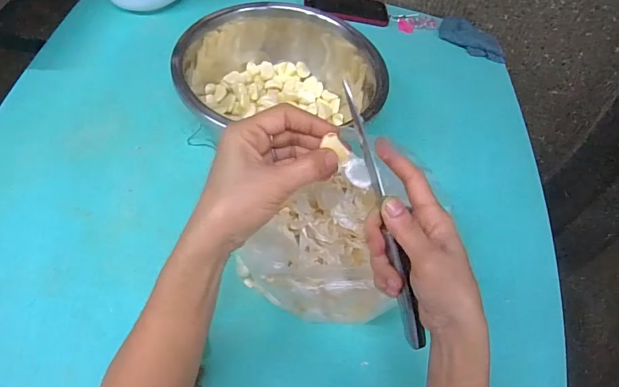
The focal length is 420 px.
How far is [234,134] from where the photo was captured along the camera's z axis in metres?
0.291

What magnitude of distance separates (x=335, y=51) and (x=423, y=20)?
38.8 centimetres

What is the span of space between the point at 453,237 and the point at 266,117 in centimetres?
15.9

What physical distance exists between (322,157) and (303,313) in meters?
0.180

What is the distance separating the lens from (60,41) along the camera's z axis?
0.620m

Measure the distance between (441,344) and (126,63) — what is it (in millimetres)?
606

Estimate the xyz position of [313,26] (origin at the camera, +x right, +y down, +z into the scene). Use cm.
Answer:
(1.1, -20.7, 49.6)

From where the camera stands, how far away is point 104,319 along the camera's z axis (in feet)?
1.310

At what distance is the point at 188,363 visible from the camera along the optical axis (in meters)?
0.296

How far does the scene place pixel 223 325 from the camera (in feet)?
1.396

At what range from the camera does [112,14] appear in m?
0.683

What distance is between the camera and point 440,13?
844 mm

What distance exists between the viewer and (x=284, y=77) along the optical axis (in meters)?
0.622

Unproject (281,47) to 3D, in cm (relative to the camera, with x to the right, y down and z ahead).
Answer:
(-3.1, -18.3, 50.4)

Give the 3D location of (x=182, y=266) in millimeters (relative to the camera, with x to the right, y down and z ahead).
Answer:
(-87, 50, 278)

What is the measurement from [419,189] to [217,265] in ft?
0.523

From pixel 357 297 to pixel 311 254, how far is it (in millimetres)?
62

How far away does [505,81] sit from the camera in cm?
75.1
